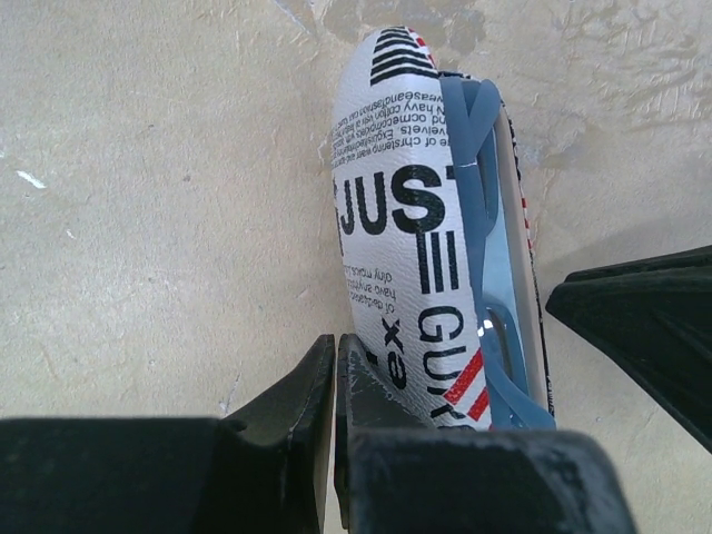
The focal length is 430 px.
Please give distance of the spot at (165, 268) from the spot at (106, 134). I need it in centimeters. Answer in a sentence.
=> The vector from the spot at (165, 268) to the spot at (106, 134) has a length of 5.4 centimeters.
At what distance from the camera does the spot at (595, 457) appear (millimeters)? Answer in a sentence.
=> The estimated depth of the spot at (595, 457) from the camera is 32 millimeters.
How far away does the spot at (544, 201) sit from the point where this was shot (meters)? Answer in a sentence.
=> The distance from the camera to the spot at (544, 201) is 0.192 meters.
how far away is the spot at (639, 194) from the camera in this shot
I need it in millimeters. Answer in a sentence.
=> The camera is separated from the spot at (639, 194) by 201 millimeters.
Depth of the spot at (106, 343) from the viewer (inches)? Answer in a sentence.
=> The spot at (106, 343) appears at a camera distance of 6.4 inches.
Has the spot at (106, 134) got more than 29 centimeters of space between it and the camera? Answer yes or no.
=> no
